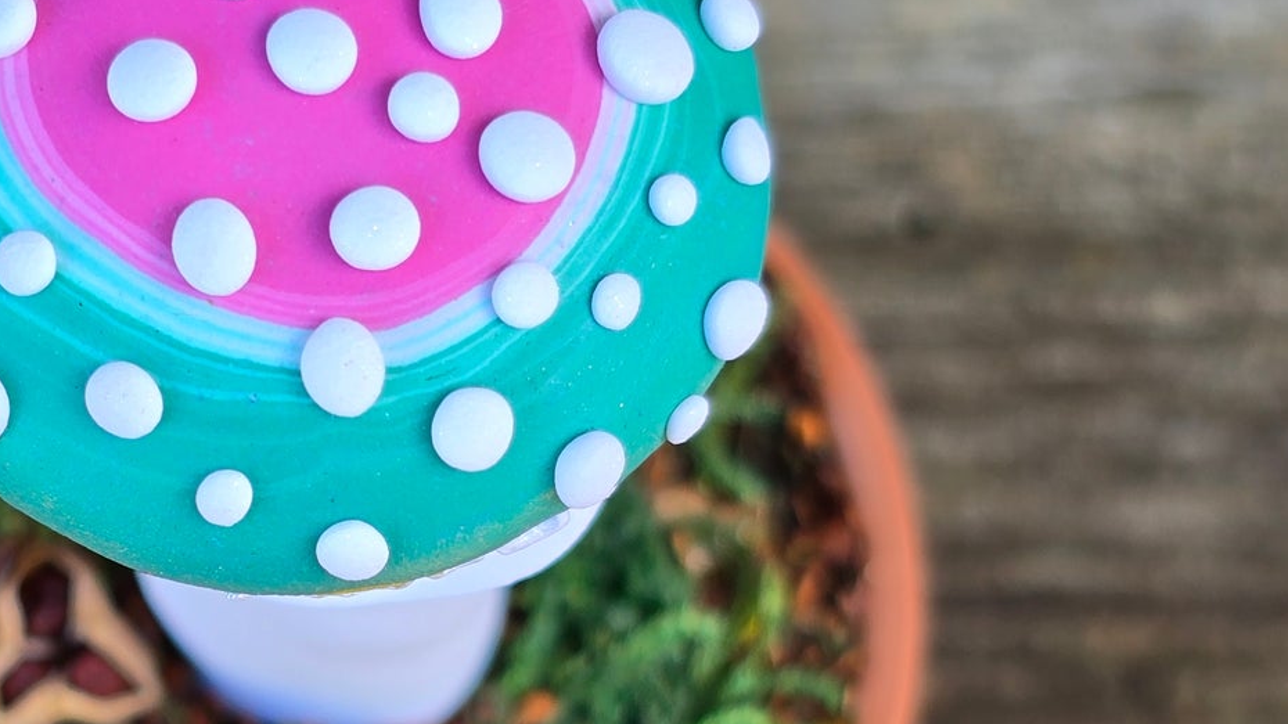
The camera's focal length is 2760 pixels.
pixel [503, 168] distance to camera ... 17.1 cm
the white mushroom stem at [356, 643] / pixel [144, 479] distance ... 5.2 cm
the white mushroom stem at [356, 643] camera distance ... 22.1 cm
range to pixel [144, 479] ... 17.3 cm
pixel [598, 159] camera range ... 17.5 cm
